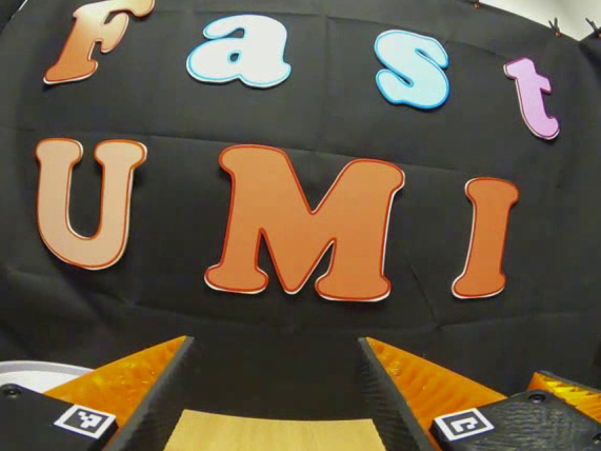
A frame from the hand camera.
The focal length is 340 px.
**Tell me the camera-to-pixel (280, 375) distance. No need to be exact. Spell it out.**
twenty-five inches

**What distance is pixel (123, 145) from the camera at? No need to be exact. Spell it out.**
twenty-four inches

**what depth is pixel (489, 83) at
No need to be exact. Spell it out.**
twenty-seven inches

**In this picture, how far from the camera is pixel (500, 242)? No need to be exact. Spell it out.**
twenty-six inches

